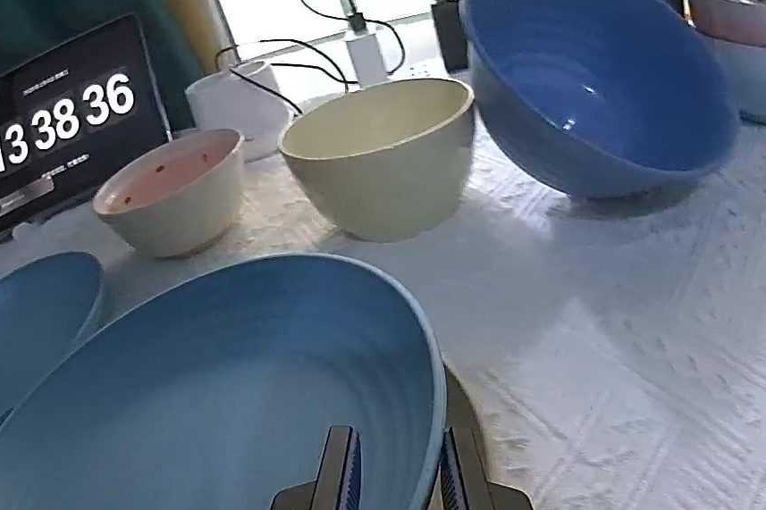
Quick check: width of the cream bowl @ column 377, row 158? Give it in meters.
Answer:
0.100 m.
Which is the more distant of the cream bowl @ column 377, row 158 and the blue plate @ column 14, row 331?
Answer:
The blue plate.
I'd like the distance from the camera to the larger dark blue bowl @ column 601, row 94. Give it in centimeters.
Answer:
32.1 cm.
